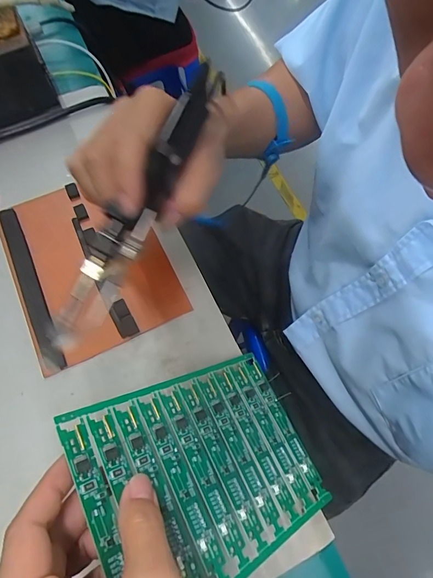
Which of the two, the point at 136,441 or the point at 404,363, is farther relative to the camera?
the point at 404,363

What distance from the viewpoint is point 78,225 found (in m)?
0.348

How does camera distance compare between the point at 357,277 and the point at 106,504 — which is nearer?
the point at 106,504

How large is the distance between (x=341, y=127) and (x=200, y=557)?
0.346m

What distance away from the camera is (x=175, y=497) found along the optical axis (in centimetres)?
21.9

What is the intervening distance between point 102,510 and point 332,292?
28.1 cm

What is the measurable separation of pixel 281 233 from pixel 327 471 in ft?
1.110

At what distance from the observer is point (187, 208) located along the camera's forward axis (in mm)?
259

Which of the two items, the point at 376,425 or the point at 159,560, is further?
the point at 376,425

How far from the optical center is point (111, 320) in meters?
0.314

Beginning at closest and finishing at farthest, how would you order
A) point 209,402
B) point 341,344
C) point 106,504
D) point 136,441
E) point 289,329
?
point 106,504, point 136,441, point 209,402, point 341,344, point 289,329

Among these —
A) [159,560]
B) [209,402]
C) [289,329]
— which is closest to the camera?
[159,560]

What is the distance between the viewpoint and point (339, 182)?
0.370m

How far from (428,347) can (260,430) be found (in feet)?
0.451

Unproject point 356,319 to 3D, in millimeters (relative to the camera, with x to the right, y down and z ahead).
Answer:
(134, 30, 362)

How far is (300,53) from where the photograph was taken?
36.5 cm

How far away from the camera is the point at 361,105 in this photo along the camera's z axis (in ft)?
1.043

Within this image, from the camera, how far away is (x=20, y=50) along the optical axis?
34.5 centimetres

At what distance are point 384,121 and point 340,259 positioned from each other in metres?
0.130

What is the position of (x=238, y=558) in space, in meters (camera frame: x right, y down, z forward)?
(0.013, 0.156, 0.219)

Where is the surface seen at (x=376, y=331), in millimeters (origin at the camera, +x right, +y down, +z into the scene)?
(144, 38, 339)

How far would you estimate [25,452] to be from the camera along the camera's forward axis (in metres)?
0.287

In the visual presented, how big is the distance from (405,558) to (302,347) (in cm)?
86.5
